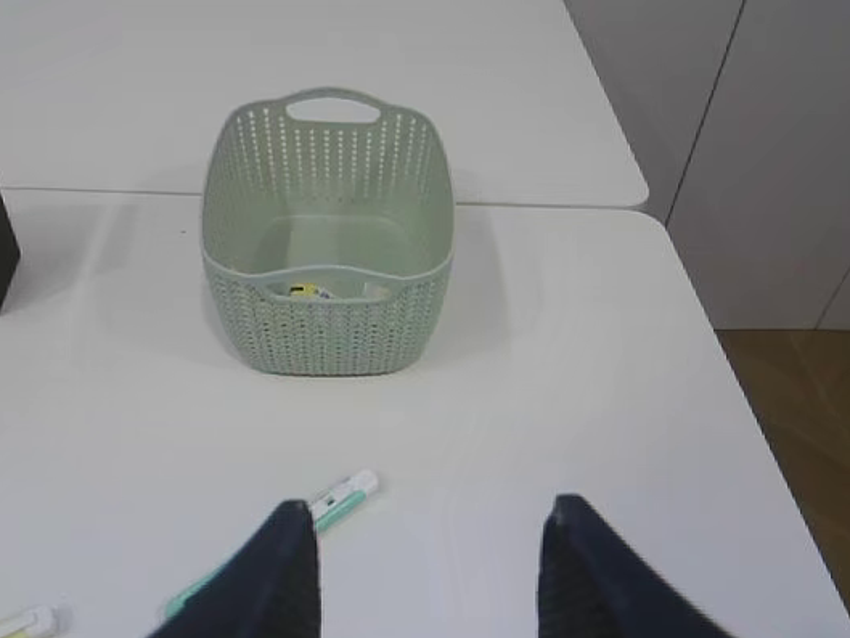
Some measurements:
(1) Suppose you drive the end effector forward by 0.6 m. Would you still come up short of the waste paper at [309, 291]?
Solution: no
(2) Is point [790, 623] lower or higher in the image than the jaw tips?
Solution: lower
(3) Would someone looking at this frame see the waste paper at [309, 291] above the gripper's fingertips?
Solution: yes
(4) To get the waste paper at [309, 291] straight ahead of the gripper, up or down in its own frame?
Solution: down
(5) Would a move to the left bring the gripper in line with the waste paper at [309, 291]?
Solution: yes
